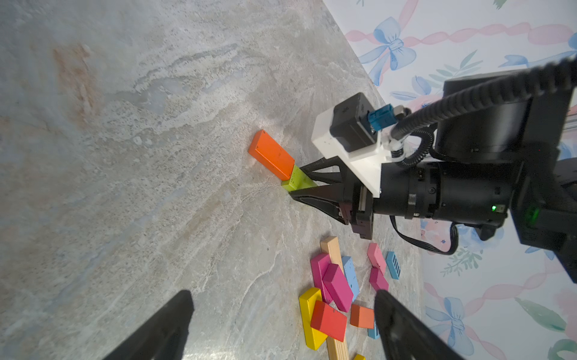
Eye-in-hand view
To get the tool pointing straight at the yellow block near column 315, row 338, which way do I go and by how much?

right 4.0 cm / down 18.8 cm

With respect to the gripper, is the blue block near column 347, row 261 located on the left or on the right?

right

Where is the green block near column 299, row 181 left-right relative to the gripper fingers, and how far?

right 2.1 cm

The distance from the gripper fingertips to the orange block near column 265, row 149 is what?

16.6 cm

In gripper-forward terms, how far away is the blue block near column 347, row 261 from the tips?

18.0 cm

Would the gripper still be short of the yellow block near column 315, row 338 after advancing 19 cm in the direction it points?

no

